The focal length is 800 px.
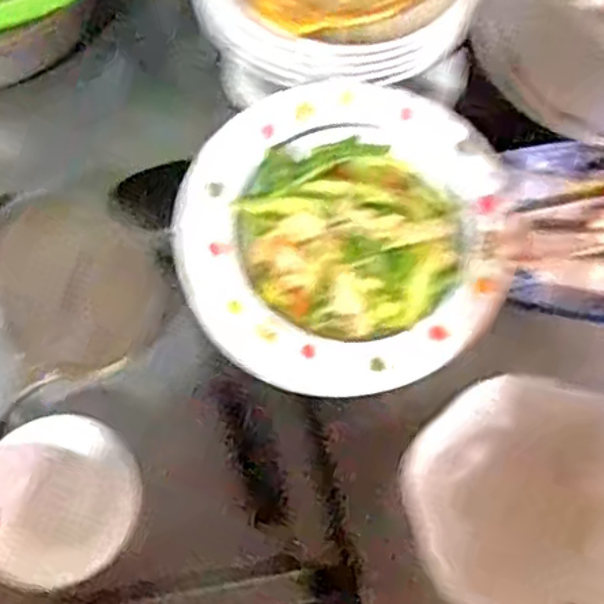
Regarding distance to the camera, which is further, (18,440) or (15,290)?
(15,290)

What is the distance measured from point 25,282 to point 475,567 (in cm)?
40.8

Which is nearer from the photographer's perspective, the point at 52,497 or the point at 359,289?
the point at 359,289

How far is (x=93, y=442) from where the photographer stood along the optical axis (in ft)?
2.021

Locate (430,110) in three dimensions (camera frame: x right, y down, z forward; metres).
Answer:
(0.088, -0.132, 0.568)

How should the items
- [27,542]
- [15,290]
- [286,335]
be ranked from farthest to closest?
[15,290] > [27,542] > [286,335]

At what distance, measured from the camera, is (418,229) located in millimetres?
535

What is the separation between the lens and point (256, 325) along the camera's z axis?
528 millimetres

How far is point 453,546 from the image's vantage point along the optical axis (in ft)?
1.795

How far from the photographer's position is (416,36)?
60.8 cm

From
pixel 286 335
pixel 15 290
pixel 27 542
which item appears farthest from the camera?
pixel 15 290

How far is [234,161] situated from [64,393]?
244mm

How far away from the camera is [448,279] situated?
21.30 inches

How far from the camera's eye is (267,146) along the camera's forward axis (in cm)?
56.9

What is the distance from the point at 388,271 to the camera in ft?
1.752

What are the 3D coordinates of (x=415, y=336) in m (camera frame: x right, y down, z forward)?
(0.072, 0.022, 0.530)

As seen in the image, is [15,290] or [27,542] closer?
[27,542]

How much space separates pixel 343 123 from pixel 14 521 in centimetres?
37.8

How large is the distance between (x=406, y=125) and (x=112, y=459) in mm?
338

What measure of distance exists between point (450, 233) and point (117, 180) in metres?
0.304

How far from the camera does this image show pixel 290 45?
598 millimetres

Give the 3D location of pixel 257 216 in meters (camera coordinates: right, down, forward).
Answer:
(-0.031, -0.059, 0.552)

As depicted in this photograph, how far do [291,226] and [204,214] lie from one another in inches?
2.47
